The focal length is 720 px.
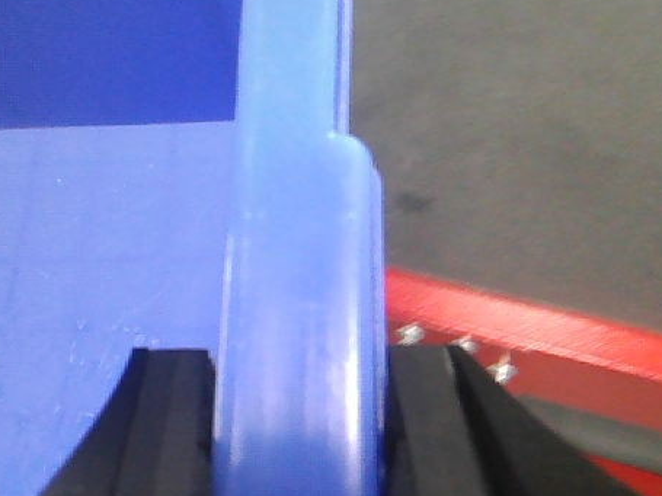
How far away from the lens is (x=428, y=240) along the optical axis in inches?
20.42

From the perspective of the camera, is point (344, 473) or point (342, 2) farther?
point (342, 2)

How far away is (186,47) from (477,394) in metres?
0.212

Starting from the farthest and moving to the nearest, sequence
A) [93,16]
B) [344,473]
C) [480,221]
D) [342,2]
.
[480,221] > [93,16] > [342,2] > [344,473]

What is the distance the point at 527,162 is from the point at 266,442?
494 millimetres

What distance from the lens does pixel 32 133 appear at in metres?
0.315

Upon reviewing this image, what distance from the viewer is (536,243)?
52.7cm

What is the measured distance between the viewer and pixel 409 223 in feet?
1.704

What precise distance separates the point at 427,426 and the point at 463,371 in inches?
0.54

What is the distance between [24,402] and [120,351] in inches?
1.57

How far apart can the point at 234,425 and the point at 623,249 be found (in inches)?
18.91

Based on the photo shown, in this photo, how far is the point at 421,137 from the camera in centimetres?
56.2

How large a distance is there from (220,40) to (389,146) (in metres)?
0.283

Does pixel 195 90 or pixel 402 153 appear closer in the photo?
pixel 195 90

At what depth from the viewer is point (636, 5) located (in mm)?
628

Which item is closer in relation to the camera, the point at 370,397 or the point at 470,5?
the point at 370,397

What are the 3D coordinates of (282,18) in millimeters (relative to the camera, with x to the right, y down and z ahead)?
(-8, -37, 114)

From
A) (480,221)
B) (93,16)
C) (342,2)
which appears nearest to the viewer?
(342,2)

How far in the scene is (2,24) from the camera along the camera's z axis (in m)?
0.253

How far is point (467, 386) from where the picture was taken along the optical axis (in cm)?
10.2

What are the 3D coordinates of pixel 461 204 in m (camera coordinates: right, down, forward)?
(0.097, -0.033, 0.542)

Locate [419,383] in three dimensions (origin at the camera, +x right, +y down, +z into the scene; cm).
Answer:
(1.2, 1.8, 10.1)

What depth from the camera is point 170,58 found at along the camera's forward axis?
278 mm
